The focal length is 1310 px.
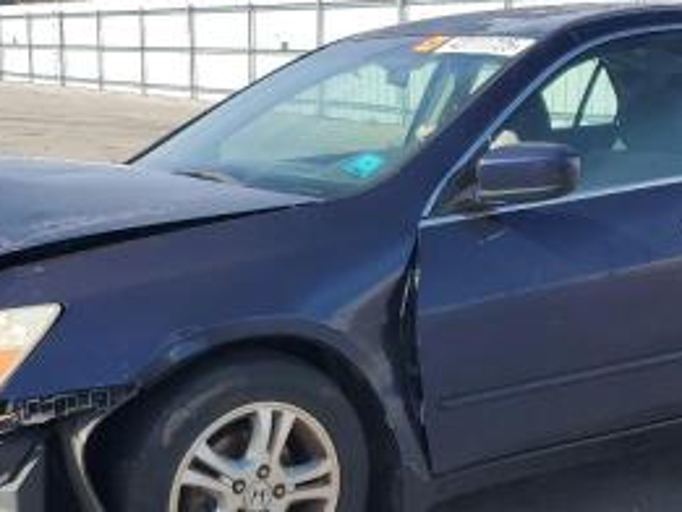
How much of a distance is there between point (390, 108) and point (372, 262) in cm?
83

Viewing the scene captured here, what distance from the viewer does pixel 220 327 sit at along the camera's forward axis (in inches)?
129

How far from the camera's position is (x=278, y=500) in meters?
3.42

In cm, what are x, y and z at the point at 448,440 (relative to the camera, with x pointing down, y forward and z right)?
(52, 365, 30)

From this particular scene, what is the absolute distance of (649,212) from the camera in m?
4.02

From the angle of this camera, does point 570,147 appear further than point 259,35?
No

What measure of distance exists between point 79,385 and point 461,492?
4.01ft

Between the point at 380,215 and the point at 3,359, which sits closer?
the point at 3,359

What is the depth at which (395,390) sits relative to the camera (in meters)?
3.57

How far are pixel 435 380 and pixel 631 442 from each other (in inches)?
32.5

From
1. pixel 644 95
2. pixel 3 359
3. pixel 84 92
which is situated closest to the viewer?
pixel 3 359

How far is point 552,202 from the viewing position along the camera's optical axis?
3853 millimetres

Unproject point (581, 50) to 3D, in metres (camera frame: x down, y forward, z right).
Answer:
(-0.64, 4.13, 0.76)

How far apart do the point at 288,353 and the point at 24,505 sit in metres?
0.81

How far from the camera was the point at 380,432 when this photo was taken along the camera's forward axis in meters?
3.61

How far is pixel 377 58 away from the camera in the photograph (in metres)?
4.65

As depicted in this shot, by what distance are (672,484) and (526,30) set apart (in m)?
1.68

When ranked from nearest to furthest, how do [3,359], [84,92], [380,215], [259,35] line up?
[3,359] < [380,215] < [259,35] < [84,92]

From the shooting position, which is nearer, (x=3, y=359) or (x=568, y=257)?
(x=3, y=359)

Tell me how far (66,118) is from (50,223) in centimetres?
2264

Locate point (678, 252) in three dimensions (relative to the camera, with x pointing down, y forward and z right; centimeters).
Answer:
(-1, 404, 105)

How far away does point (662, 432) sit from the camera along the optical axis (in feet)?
13.5

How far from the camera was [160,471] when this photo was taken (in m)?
3.22
